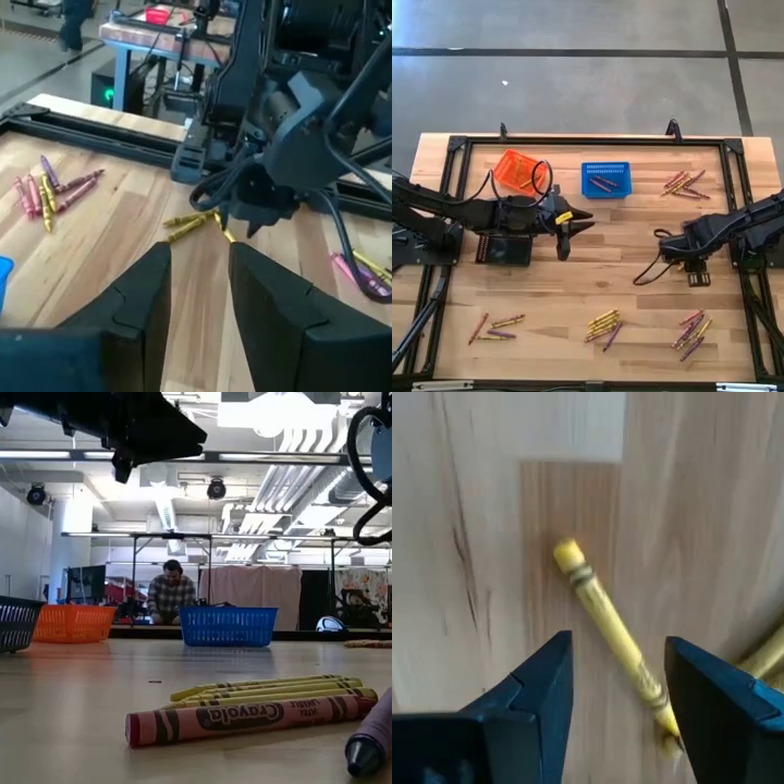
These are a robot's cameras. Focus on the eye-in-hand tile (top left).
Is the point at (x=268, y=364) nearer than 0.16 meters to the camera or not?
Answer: yes
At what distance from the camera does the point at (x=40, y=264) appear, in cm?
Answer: 37.4
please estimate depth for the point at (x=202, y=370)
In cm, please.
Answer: 31.5
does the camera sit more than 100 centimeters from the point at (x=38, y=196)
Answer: no
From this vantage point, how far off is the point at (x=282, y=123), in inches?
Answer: 9.8
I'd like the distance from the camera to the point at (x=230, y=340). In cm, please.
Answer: 34.8
